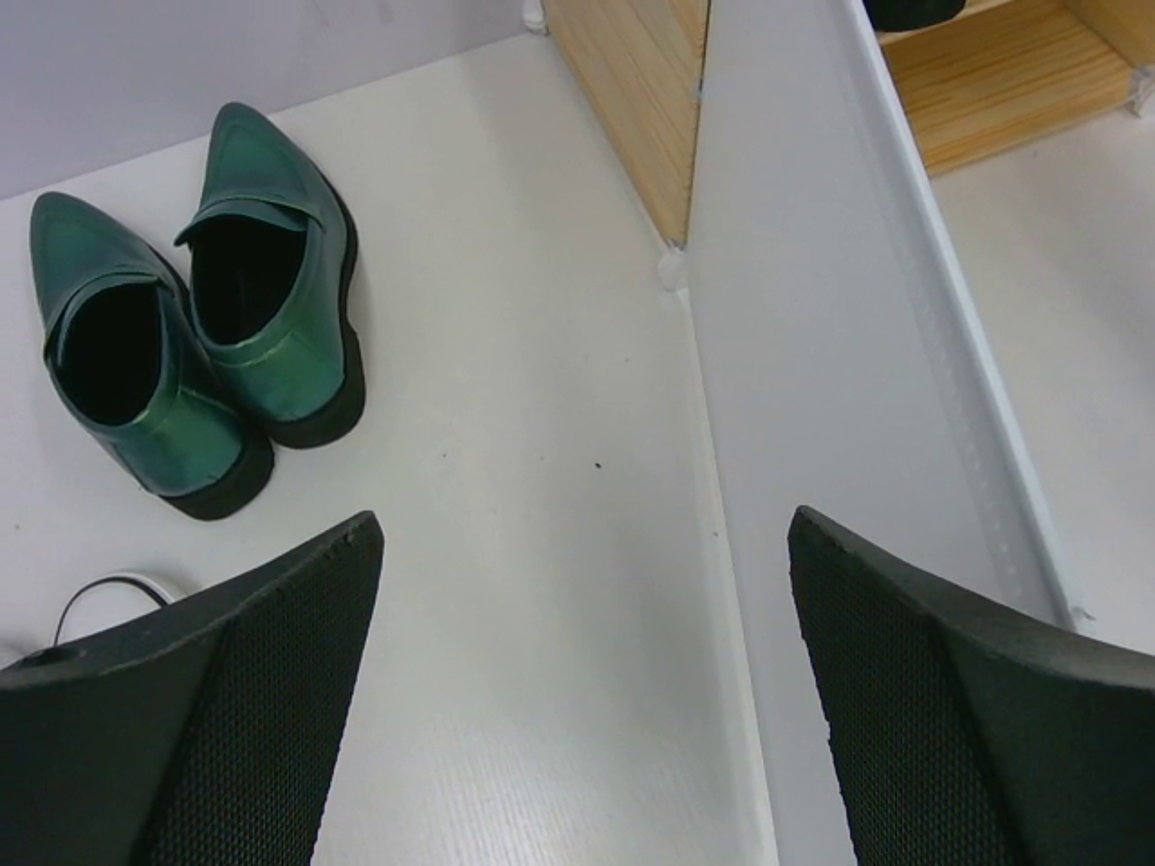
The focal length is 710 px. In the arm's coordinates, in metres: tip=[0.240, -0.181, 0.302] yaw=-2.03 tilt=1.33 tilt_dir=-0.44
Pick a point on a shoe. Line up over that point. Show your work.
Shoe: at (127, 365)
Going straight down, the gripper lands at: (612, 686)
Gap right in the image: about -0.306 m
Gap up in the image: about 0.187 m
Image right, in the arm's axes = (cos(yaw), sin(yaw)) = (cos(-2.03), sin(-2.03)) = (-0.443, -0.896)
Image up, in the arm's axes = (-sin(yaw), cos(yaw)) = (0.896, -0.443)
Move = gap right * image right + gap up * image up = -0.306 * (-0.443, -0.896) + 0.187 * (0.896, -0.443) = (0.303, 0.191) m
New position = tip + move = (0.240, -0.181) + (0.303, 0.191) = (0.543, 0.010) m
Length of the move = sqrt(0.303^2 + 0.191^2) = 0.358 m
Already lined up (within 0.02 m)? 0.358 >= 0.02, so no
